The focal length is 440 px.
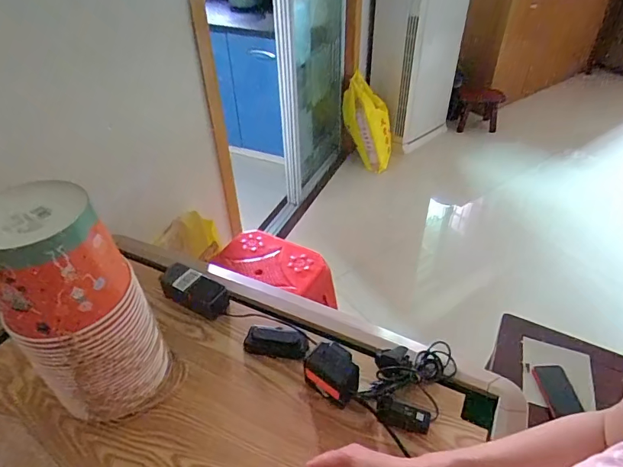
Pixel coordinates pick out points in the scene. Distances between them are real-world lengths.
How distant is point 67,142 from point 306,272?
0.960 metres

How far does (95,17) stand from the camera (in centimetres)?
127.5

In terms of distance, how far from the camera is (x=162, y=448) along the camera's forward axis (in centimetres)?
63.6

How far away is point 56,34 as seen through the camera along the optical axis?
52.07 inches

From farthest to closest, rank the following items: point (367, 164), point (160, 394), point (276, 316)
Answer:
point (367, 164), point (276, 316), point (160, 394)

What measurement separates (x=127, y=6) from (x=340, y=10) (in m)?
1.147

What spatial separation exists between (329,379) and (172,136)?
117.4 cm

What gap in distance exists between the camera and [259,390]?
0.703 meters

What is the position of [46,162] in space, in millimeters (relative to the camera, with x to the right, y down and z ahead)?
(-884, -237, 1481)

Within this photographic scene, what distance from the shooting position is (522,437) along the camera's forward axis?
0.437 metres

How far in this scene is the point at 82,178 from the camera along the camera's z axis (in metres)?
1.566

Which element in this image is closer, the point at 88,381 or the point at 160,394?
the point at 88,381

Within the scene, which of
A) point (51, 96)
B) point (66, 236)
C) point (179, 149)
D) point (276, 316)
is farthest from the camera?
point (179, 149)

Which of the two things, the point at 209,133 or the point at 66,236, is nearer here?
the point at 66,236

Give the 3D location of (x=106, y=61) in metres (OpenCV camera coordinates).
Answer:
(-0.625, -0.525, 1.352)

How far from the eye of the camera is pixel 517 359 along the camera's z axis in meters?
1.112

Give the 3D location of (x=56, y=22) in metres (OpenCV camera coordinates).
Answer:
(-0.747, -0.618, 1.299)

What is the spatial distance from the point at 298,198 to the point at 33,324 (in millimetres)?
1910

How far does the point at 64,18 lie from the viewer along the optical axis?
4.227 feet

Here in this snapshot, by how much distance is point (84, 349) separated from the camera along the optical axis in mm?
560

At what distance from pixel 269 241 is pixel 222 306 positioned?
42.2cm

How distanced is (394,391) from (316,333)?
0.574ft

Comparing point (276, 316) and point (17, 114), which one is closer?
point (276, 316)
